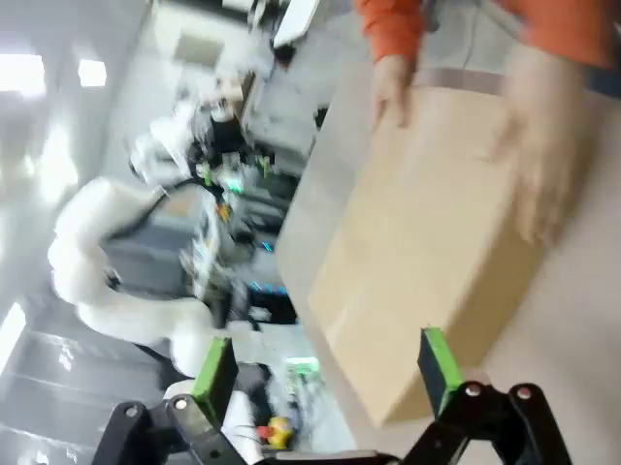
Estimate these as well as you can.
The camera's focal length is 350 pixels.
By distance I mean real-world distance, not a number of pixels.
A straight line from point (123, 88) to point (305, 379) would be 4859 millimeters long.
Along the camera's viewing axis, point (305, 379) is 902 millimeters out.
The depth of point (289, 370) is 898 millimeters.
